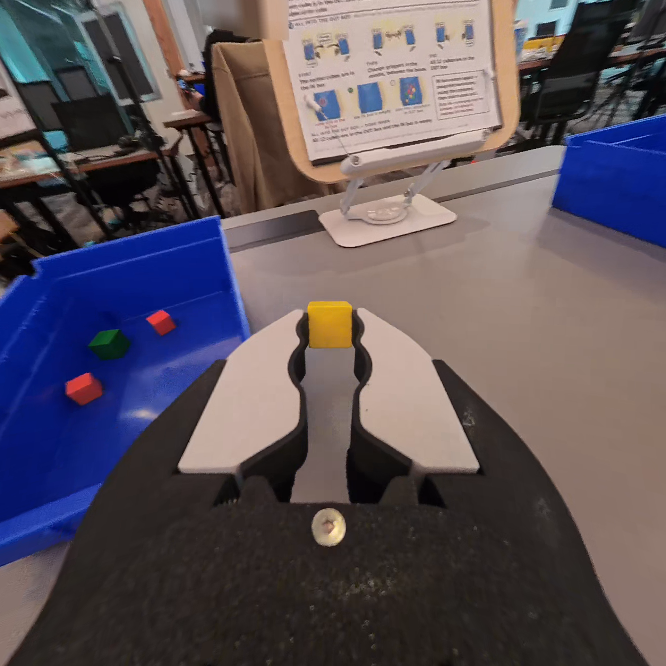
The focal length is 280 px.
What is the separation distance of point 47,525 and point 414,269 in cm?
42.5

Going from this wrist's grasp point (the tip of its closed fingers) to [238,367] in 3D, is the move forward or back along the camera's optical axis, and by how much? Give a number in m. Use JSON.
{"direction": "back", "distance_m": 0.052}

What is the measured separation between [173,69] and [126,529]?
5.17 meters

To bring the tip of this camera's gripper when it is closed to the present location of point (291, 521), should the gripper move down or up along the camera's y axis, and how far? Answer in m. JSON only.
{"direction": "down", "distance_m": 0.043}

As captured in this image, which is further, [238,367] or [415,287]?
[415,287]

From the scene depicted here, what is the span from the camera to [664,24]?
82.72 inches

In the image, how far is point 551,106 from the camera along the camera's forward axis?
7.409ft

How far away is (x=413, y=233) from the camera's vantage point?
482 mm

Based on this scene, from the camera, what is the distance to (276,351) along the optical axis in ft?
0.32

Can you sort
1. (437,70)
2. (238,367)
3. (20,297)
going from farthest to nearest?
(437,70), (20,297), (238,367)

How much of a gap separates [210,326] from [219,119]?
1.78m

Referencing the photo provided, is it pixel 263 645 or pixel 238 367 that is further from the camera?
pixel 238 367

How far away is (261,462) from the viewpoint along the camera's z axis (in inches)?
2.54

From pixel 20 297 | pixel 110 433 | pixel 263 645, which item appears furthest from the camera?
pixel 20 297

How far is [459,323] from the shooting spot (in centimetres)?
31.5

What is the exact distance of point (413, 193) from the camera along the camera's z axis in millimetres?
543

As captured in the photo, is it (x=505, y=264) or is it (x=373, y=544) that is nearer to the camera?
(x=373, y=544)

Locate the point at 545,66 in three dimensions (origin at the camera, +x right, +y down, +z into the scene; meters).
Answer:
(1.575, -1.973, 2.068)

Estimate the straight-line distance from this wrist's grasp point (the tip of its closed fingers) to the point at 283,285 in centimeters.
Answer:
28.3

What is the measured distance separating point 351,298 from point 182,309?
0.775 feet

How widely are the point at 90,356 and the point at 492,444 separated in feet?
1.39

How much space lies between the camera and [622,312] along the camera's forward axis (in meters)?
0.30

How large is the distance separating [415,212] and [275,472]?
0.56 metres

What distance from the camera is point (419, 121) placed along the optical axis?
37.6cm

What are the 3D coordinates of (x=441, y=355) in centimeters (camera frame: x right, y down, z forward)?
(11.1, 2.3, 28.7)

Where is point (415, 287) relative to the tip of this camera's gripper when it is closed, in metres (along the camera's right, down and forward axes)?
(0.112, -0.052, 0.230)

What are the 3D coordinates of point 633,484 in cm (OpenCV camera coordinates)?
(20.3, 10.2, 18.9)
